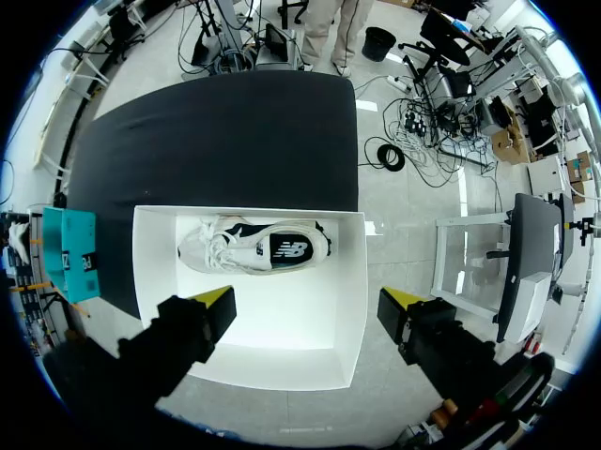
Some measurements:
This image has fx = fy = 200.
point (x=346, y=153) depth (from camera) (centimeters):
41
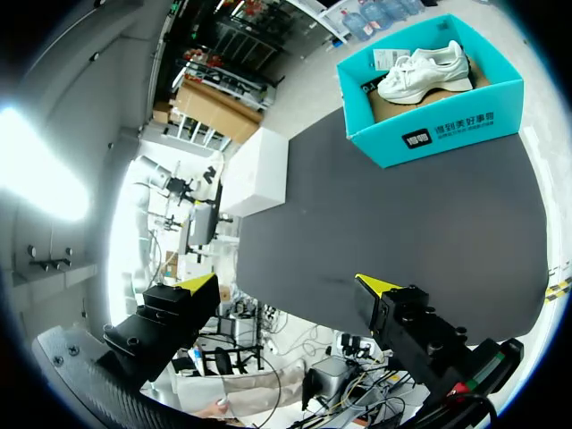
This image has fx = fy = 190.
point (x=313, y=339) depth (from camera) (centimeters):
132
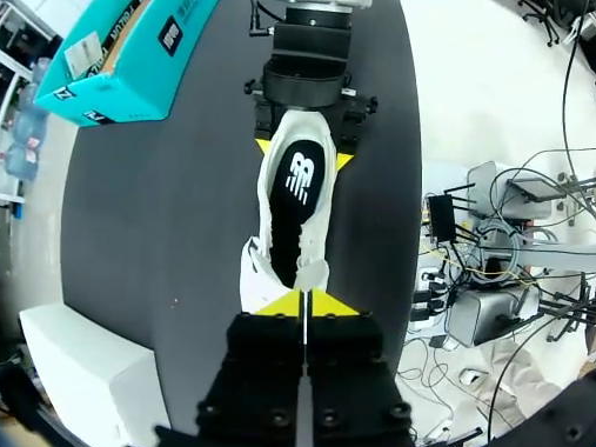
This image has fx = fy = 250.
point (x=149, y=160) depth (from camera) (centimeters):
35
